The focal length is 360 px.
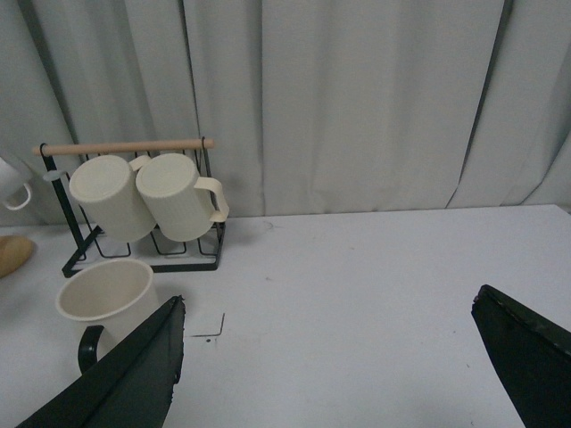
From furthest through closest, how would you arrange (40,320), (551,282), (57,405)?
(551,282), (40,320), (57,405)

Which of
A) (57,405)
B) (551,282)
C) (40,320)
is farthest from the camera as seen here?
(551,282)

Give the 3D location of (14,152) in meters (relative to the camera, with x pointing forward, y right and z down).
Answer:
(0.535, -0.413, -0.101)

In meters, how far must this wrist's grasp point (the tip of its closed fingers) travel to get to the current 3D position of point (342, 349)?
0.324

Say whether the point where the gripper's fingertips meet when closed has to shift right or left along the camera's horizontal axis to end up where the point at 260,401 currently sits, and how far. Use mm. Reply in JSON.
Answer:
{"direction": "left", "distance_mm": 32}

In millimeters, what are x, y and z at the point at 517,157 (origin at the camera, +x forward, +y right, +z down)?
(580, 380, -100)

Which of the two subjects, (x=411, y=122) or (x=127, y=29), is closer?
(x=127, y=29)

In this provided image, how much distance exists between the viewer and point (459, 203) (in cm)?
64.4

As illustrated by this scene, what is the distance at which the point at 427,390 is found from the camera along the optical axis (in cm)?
35.1

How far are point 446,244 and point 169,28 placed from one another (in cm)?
50.5

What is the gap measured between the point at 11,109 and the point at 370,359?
57.9cm

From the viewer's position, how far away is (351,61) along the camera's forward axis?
484 mm

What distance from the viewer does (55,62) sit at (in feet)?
1.551

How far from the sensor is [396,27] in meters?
0.461

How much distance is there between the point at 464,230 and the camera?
0.597 m

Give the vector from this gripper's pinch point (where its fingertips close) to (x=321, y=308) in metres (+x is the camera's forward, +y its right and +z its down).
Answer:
(0.350, 0.037, 0.091)

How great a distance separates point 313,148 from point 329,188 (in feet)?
0.284

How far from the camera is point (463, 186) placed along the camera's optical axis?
2.025 ft

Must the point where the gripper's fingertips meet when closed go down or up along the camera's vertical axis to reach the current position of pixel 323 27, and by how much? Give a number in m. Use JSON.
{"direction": "up", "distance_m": 0.269}

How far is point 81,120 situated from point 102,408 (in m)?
0.563

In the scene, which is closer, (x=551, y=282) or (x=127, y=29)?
(x=127, y=29)

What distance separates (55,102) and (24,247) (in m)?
0.238

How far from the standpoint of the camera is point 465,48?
473 mm

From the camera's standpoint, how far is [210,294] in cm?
47.7

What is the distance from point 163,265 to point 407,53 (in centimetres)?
45.6

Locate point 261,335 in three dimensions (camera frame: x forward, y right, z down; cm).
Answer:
(41.4, -2.8, 13.7)
